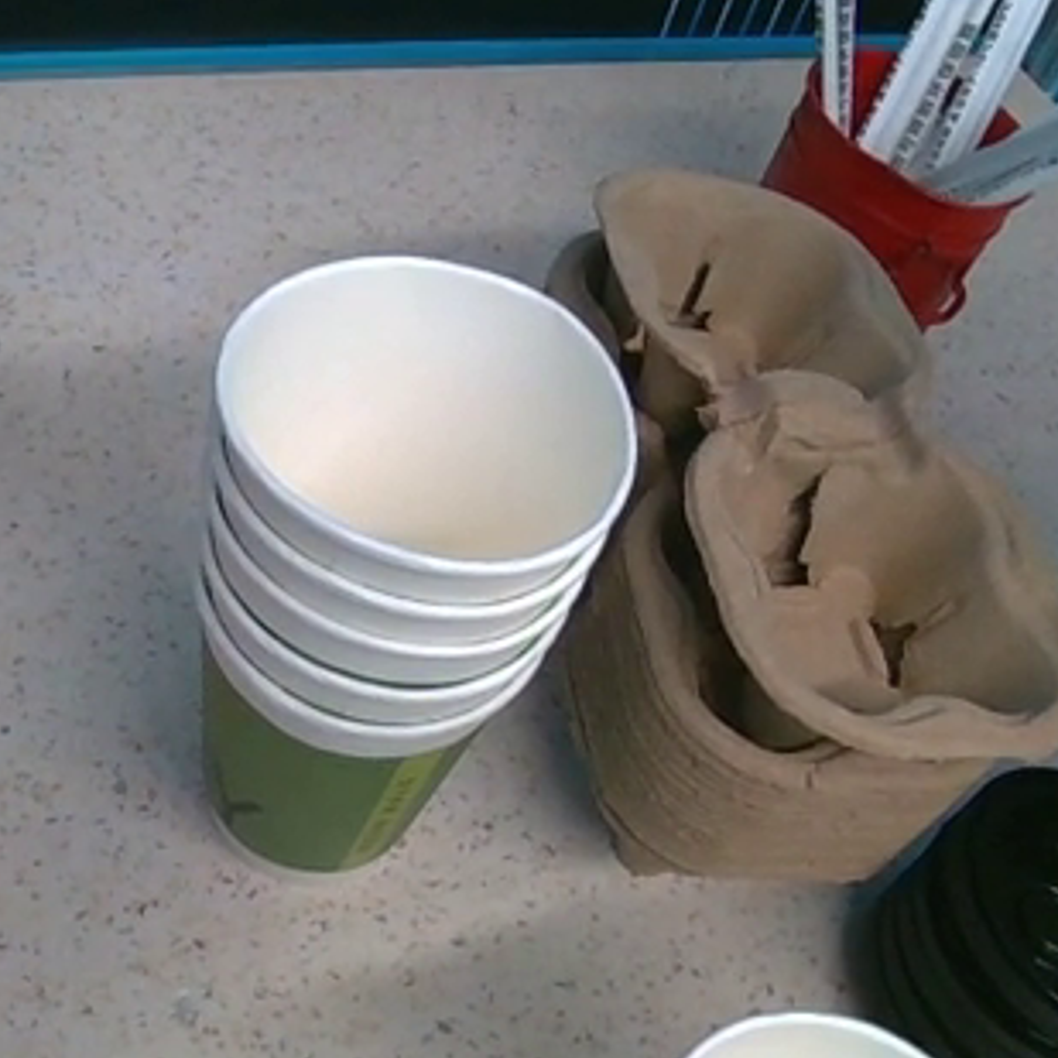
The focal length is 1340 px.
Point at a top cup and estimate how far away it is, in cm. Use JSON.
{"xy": [426, 426], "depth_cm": 30.4}
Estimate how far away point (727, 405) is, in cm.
36.8
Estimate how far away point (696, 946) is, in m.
0.411
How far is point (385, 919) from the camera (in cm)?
39.3
